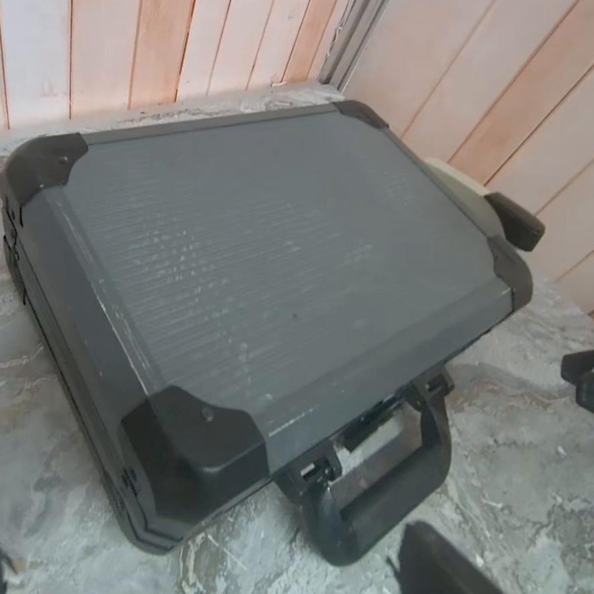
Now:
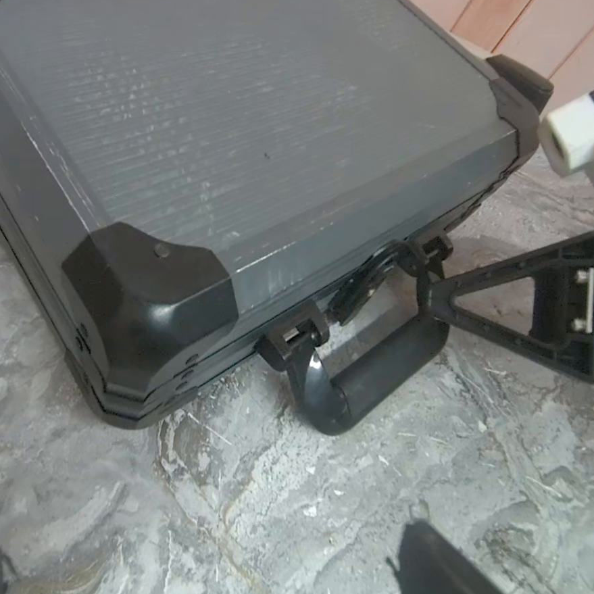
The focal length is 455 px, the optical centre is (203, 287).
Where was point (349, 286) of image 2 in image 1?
[361, 424]
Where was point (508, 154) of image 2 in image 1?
[505, 309]
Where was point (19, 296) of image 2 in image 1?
[60, 410]
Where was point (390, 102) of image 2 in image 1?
[401, 260]
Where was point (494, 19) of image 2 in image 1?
[489, 154]
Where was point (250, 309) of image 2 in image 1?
[278, 465]
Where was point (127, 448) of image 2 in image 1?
[151, 569]
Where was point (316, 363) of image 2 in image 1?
[328, 494]
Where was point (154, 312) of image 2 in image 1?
[200, 475]
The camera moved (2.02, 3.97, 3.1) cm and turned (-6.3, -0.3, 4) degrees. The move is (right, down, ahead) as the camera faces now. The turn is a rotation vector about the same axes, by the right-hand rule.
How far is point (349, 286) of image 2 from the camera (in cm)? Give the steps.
Same point in image 1: (361, 424)
Lens distortion: small, but non-square pixels can throw off triangulation
Estimated depth ≈ 25.2 cm
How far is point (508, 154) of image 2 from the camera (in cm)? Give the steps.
Same point in image 1: (505, 309)
Lens distortion: small, but non-square pixels can throw off triangulation
Estimated depth ≈ 26.8 cm
